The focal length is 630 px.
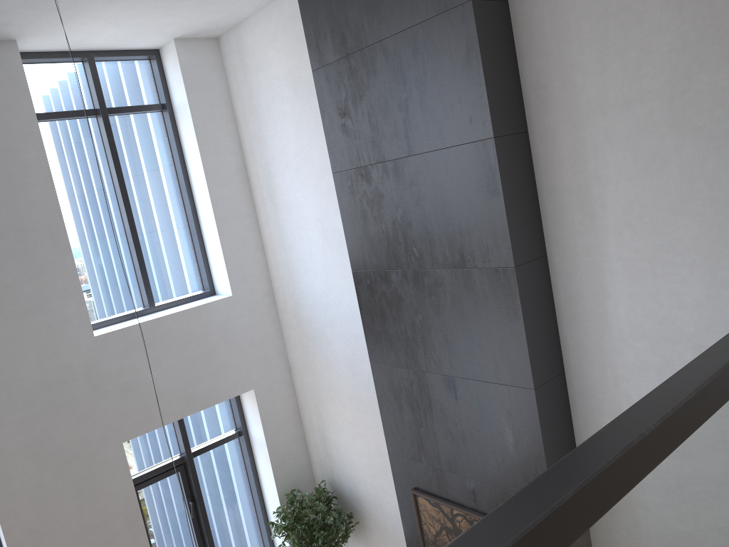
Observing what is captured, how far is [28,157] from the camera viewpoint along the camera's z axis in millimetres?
4938

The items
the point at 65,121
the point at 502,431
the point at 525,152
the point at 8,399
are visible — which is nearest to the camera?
the point at 525,152

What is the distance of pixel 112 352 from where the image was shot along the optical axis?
210 inches

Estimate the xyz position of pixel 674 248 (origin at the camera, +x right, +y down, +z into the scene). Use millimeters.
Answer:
(1567, -124, 3191)

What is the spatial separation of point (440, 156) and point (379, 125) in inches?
21.8

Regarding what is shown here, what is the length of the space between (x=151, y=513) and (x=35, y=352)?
6.70 feet

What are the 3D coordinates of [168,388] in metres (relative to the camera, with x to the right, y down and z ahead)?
(-1.75, 1.03, 5.64)

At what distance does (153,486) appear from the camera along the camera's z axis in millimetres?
6014

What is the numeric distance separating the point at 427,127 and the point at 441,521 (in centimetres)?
282

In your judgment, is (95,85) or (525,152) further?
(95,85)

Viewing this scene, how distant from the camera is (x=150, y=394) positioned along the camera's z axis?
218 inches

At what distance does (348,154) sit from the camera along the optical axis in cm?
444

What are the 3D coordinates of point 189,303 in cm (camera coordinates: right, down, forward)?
(-168, 29, 605)

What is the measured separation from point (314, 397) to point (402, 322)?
7.02 feet

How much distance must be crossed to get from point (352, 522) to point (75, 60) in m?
4.96

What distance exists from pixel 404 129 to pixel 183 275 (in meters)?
3.17

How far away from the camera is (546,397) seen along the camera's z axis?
3.76m

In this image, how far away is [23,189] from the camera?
16.1 ft

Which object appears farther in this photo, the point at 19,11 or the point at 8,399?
the point at 8,399

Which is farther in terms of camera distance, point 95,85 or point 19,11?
point 95,85

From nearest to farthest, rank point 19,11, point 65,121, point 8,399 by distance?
point 19,11 → point 8,399 → point 65,121

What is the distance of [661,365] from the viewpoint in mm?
3394

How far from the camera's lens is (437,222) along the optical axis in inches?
155
